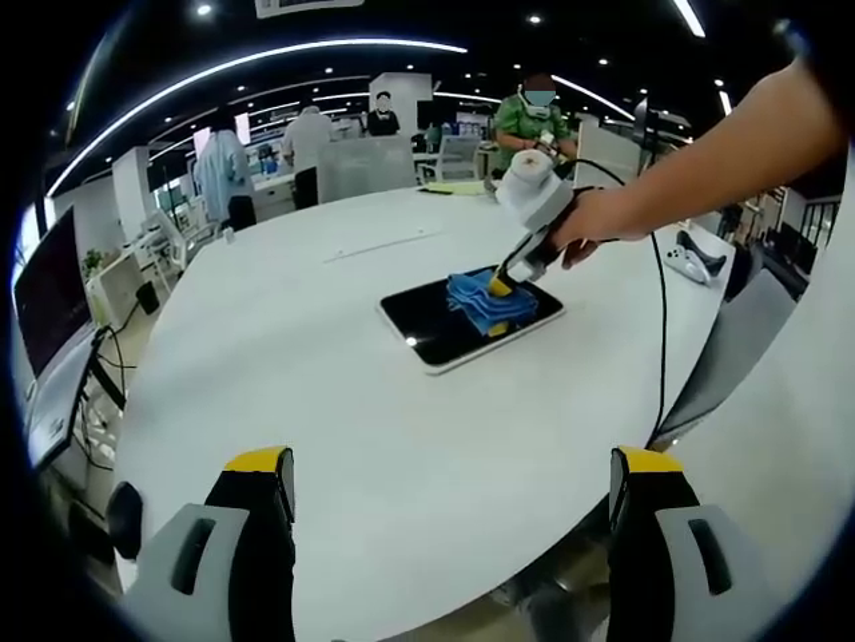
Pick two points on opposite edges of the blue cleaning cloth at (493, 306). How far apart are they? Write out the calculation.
Real size: about 12.2 cm
Opposite edges: (448, 281), (521, 322)
Size in pixels = sqrt((521 - 448)^2 + (322 - 281)^2) = 84 px
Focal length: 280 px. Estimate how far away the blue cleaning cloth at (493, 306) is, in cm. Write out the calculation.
Depth = focal length * real size / size in pixels = 280 * 12.2 / 84 = 40.7 cm
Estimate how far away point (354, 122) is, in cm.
395.4
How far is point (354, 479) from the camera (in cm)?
20.9
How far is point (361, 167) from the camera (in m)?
1.081
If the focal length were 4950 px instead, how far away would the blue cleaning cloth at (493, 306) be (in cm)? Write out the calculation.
Depth = focal length * real size / size in pixels = 4950 * 12.2 / 84 = 718.9 cm
